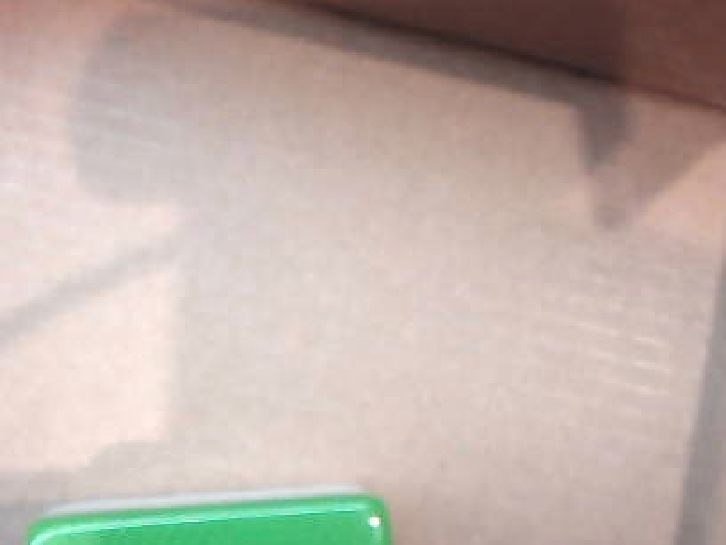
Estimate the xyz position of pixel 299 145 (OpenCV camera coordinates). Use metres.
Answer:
(-0.010, -0.020, 0.126)

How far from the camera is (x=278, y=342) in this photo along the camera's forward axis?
120 millimetres

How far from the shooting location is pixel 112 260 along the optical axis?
11.9cm

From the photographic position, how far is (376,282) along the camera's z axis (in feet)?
0.407

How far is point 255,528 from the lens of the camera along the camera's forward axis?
0.088 m

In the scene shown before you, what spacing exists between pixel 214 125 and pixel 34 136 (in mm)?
27

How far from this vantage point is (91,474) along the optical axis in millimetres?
113

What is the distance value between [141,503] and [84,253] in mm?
44

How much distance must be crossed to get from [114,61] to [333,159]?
0.037 meters

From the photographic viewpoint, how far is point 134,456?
0.376 feet

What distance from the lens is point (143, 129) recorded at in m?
0.122

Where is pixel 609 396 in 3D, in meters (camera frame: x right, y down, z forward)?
(0.038, 0.019, 0.126)

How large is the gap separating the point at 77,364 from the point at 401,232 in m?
0.053

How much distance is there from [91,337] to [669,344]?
8.8cm

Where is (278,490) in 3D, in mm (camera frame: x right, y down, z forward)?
(-10, 27, 98)

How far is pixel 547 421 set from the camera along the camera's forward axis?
0.124 m

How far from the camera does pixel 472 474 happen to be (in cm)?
12.1

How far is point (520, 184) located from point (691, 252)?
29 millimetres
